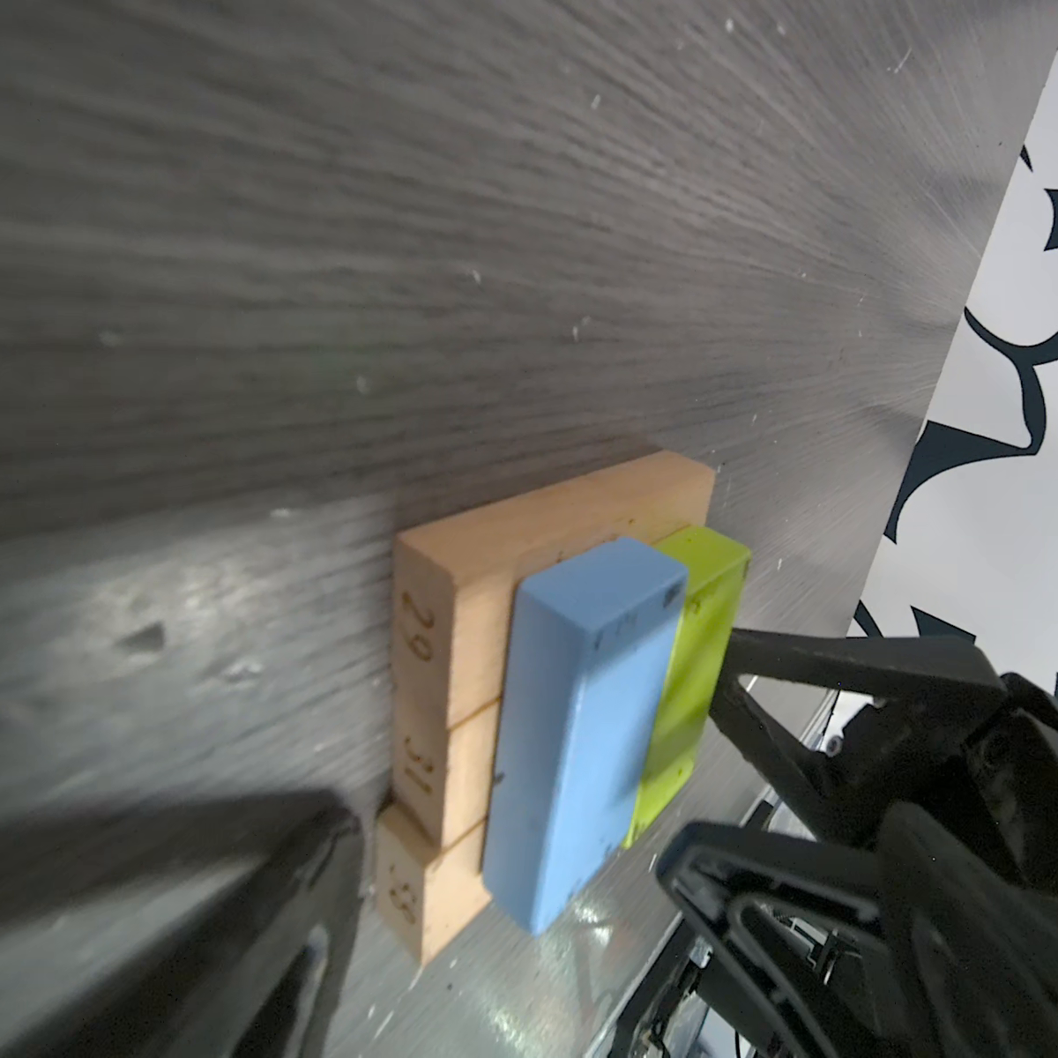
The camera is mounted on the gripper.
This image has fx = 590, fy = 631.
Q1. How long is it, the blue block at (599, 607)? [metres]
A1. 0.067 metres.

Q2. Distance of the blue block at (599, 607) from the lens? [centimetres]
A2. 8.9 centimetres.

